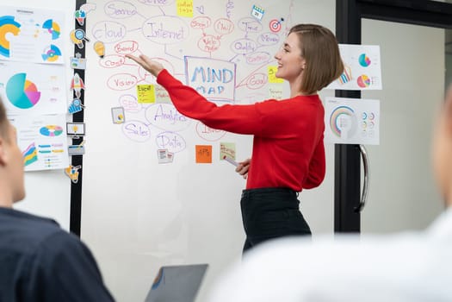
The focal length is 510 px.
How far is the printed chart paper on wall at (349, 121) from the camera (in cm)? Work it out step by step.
Endpoints: (324, 121), (379, 121)
Physical span ≈ 28.1 cm
Span in the image = 379 - 324 = 55 px
Distance from the camera = focal length × physical span / span in the image = 510 × 28.1 / 55 = 260.6 cm
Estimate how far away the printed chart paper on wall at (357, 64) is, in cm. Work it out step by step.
Endpoints: (325, 87), (382, 87)
Physical span ≈ 28.9 cm
Span in the image = 382 - 325 = 57 px
Distance from the camera = focal length × physical span / span in the image = 510 × 28.9 / 57 = 258.6 cm
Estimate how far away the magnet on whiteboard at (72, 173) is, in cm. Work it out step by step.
Endpoints: (72, 165), (72, 182)
Physical span ≈ 7.3 cm
Span in the image = 182 - 165 = 17 px
Distance from the camera = focal length × physical span / span in the image = 510 × 7.3 / 17 = 219.0 cm
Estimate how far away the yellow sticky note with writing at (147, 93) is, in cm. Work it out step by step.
Endpoints: (145, 84), (145, 103)
Physical span ≈ 8.4 cm
Span in the image = 103 - 84 = 19 px
Distance from the camera = focal length × physical span / span in the image = 510 × 8.4 / 19 = 225.5 cm
